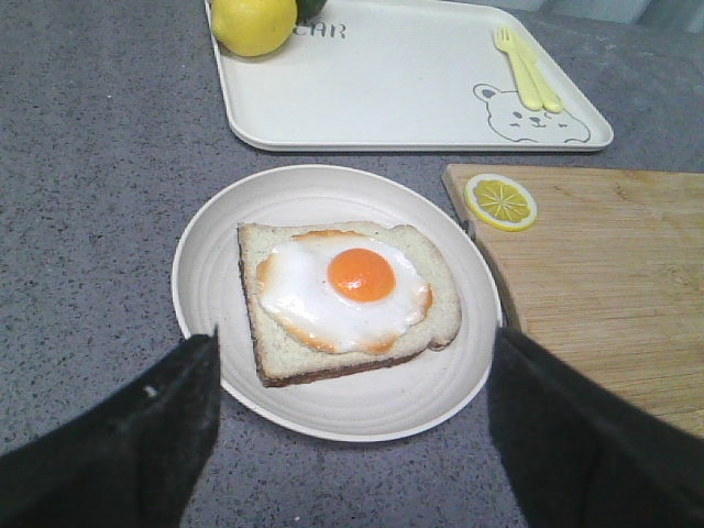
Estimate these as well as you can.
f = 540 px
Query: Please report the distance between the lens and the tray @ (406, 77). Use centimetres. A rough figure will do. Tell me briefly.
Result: I'd estimate 56 cm.
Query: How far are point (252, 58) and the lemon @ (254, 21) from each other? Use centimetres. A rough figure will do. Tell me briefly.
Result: Around 4 cm.
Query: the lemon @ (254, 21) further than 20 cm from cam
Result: Yes
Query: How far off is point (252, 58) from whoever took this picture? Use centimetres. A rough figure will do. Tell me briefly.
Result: It's 50 cm away.
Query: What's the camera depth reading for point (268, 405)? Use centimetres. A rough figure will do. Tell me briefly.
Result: I'd say 28 cm.
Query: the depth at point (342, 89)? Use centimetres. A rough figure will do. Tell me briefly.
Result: The depth is 51 cm.
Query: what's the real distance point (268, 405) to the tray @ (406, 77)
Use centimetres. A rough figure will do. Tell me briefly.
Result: ~39 cm
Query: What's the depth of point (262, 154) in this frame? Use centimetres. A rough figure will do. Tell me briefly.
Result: Roughly 42 cm from the viewpoint.
